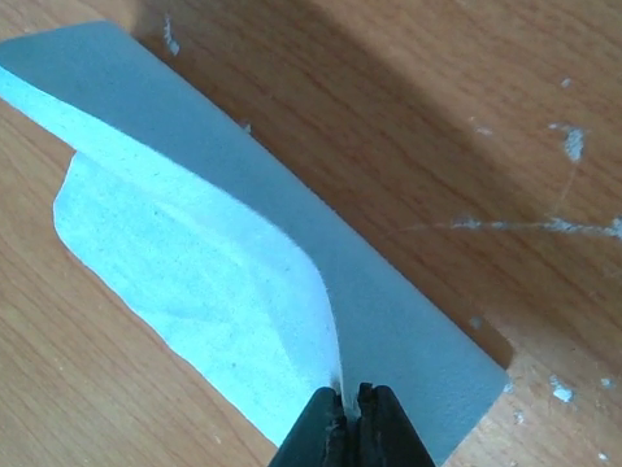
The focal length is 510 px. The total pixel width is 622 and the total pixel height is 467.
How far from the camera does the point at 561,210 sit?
4.20 inches

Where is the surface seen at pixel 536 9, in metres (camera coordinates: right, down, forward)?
(0.047, -0.047, 0.102)

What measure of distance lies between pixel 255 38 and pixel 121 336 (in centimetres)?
10.4

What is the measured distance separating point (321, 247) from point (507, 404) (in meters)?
0.059

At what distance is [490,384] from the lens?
0.381 ft

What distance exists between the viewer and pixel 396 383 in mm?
110

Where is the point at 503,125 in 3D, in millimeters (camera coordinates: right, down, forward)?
(42, -24, 109)

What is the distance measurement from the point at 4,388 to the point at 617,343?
211 mm

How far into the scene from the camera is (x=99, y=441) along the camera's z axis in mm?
185

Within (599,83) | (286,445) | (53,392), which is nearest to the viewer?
(286,445)

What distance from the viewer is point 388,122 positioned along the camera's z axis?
0.392 feet

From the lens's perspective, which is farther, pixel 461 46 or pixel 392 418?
pixel 461 46

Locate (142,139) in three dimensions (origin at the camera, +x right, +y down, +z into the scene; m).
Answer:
(-0.040, -0.022, 0.124)

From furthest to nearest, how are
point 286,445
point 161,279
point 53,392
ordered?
point 53,392 > point 161,279 > point 286,445

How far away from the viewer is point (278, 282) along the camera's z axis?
0.130 m

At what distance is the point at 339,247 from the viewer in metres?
0.123

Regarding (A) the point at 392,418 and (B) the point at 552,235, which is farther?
(B) the point at 552,235

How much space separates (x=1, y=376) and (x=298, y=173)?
0.151 meters

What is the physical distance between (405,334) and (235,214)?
49mm

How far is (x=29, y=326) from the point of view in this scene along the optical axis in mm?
189

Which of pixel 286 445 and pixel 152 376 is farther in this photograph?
pixel 152 376

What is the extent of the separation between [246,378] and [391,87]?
9.1 cm

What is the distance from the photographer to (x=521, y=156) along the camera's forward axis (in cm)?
10.8
